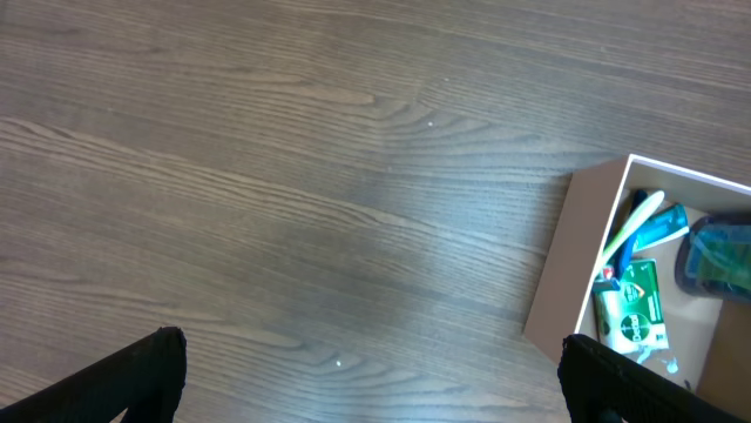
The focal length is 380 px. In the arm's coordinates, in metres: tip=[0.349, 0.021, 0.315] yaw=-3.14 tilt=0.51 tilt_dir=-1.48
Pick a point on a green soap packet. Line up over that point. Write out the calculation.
Green soap packet: pixel (631, 329)
Where the gripper would land: (389, 259)
Offset right in the image: about 0.240 m
Offset up in the image: about -0.062 m
Image right, in the arm's axes = (cos(yaw), sin(yaw)) = (cos(-3.14), sin(-3.14)) = (-1.000, -0.002)
Image up, in the arm's axes = (-sin(yaw), cos(yaw)) = (0.002, -1.000)
Move = offset right * image right + offset up * image up = 0.240 * (-1.000, -0.002) + (-0.062) * (0.002, -1.000) = (-0.240, 0.062) m
Goal = tip + move = (0.349, 0.021) + (-0.240, 0.062) = (0.109, 0.083) m
Length of the move = sqrt((-0.240)^2 + 0.062^2) = 0.248 m
Lined up before moving (within 0.02 m)? 0.248 >= 0.02, so no
